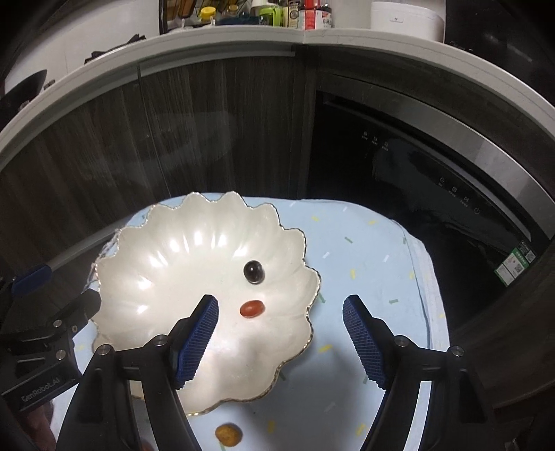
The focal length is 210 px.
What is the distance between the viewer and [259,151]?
21.35 inches

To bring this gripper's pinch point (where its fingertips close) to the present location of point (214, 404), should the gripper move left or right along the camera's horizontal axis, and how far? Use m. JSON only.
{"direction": "left", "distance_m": 0.055}

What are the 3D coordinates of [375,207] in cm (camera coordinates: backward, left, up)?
(-46.5, -22.6, 7.4)

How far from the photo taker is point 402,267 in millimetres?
286

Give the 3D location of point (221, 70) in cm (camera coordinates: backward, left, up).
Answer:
(-33.6, 12.2, 35.6)

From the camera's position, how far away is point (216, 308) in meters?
0.115

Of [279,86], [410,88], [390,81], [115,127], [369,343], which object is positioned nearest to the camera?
[369,343]

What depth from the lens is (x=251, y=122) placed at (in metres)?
0.467

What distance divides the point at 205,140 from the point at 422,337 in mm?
554

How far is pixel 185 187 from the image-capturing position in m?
0.493

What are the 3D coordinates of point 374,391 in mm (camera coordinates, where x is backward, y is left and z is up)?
(-179, -107, -172)

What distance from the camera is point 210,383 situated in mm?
176

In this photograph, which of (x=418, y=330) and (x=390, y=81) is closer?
(x=418, y=330)

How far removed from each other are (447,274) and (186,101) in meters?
0.648

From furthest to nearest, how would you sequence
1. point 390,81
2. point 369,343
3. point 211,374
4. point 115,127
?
point 115,127, point 390,81, point 211,374, point 369,343

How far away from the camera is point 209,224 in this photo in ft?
1.004

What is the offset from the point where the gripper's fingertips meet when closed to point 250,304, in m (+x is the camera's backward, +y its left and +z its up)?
(-0.112, 0.034, -0.040)

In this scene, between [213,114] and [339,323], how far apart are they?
18.47 inches

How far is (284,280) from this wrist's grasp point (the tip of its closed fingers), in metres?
0.127

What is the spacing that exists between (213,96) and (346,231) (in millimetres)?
389

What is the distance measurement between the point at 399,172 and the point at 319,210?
0.184 meters

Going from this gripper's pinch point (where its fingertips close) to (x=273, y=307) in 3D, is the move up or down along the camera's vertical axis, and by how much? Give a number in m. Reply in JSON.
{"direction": "down", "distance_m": 0.046}

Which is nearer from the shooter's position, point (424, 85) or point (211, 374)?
point (211, 374)

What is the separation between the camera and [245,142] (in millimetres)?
500

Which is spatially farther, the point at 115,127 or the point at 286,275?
the point at 115,127

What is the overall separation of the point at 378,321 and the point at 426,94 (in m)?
0.367

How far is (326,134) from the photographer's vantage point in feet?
1.610
